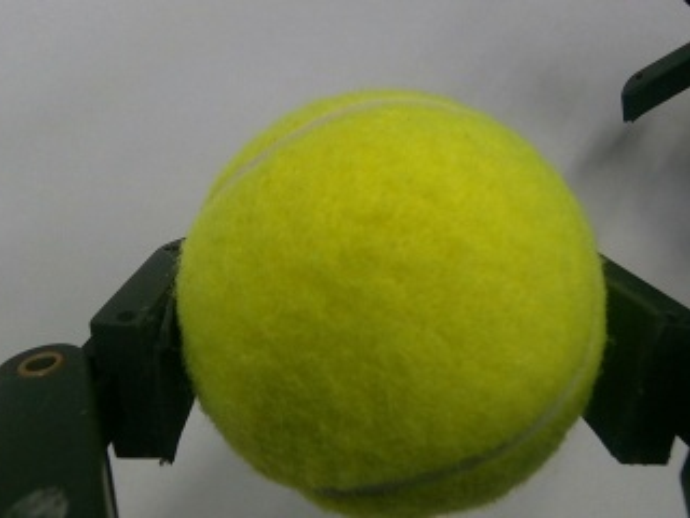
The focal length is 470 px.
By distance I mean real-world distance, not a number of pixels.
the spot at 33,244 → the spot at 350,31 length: 195 mm
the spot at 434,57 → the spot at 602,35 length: 137 mm
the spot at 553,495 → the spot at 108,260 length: 204 mm
